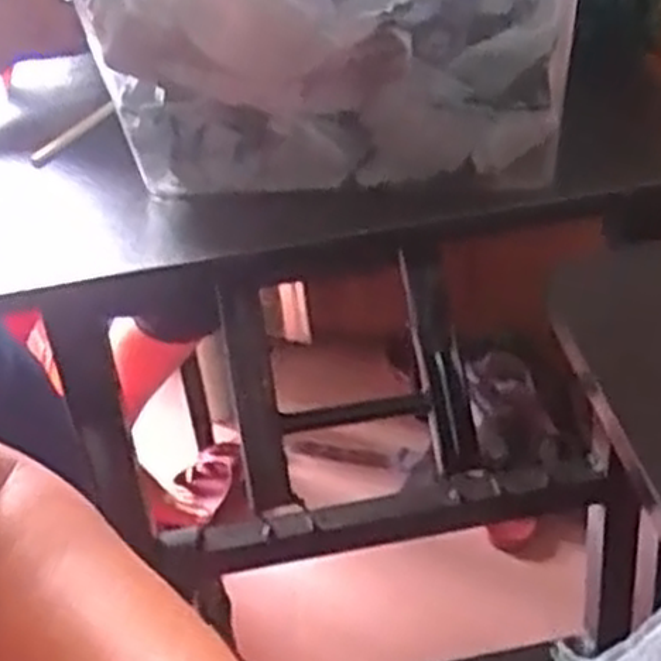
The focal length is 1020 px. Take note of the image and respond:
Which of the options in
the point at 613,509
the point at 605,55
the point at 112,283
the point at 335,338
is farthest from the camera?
the point at 335,338

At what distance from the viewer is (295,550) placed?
2.396 ft

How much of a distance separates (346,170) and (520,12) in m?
0.153

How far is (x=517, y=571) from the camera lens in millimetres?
1380

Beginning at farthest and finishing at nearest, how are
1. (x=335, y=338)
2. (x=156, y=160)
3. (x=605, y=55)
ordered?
1. (x=335, y=338)
2. (x=605, y=55)
3. (x=156, y=160)

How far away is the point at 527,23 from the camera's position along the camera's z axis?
61.6 cm

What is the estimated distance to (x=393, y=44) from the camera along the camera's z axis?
1.937 feet

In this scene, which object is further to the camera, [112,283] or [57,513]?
[112,283]

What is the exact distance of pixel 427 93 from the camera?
22.41 inches

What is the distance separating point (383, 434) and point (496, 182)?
1.024m

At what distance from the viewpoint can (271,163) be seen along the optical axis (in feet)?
1.989

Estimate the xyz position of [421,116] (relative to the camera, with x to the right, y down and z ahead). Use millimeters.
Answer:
(52, -122, 577)

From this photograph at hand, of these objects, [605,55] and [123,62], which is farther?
[605,55]

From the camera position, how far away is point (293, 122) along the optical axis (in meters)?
0.588

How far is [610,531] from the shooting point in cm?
74.3

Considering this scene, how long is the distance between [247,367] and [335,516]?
4.89 inches

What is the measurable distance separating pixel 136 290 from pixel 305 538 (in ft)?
0.821

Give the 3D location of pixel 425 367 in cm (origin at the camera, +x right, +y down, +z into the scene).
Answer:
(6.6, 2.6, 71.2)

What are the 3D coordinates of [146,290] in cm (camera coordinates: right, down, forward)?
(-10.2, -2.2, 56.1)

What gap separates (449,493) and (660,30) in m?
0.428

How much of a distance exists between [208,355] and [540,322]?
67.1cm

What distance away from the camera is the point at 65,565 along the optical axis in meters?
0.328

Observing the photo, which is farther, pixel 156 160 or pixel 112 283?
pixel 156 160
